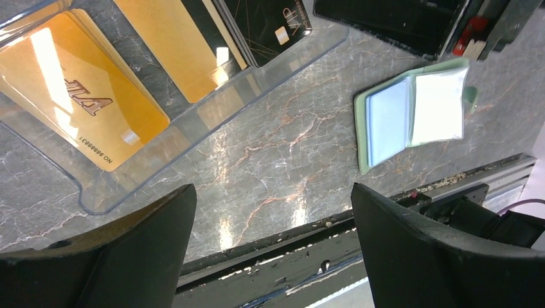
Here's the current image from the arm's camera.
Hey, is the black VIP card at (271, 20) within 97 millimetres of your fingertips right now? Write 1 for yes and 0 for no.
0
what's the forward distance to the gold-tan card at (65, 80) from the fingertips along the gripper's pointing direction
Around 56 millimetres to go.
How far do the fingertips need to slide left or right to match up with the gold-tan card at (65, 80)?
From here, 122 millimetres left.
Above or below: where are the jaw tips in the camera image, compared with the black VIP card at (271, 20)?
The jaw tips appear below the black VIP card at (271, 20) in the camera image.
